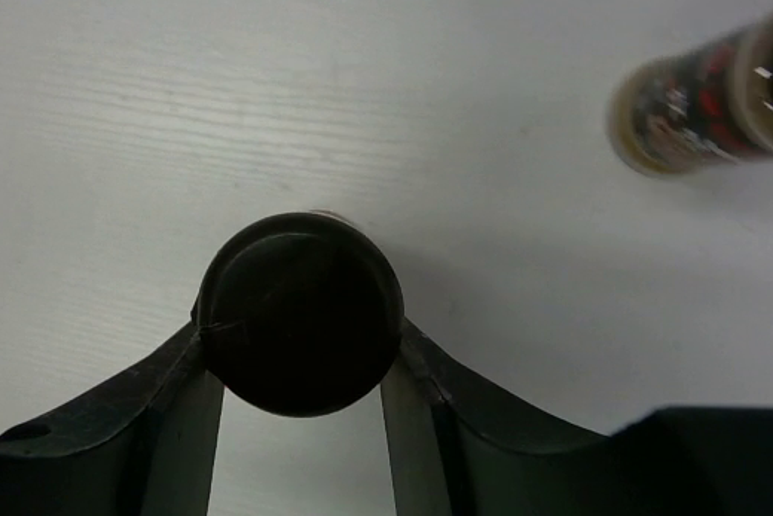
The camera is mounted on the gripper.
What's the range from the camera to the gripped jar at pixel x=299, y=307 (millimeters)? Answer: 113mm
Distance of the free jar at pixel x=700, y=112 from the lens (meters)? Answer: 0.153m
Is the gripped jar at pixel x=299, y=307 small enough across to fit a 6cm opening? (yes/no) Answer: Yes
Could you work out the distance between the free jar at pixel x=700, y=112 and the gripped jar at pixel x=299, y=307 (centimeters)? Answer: 12.2cm
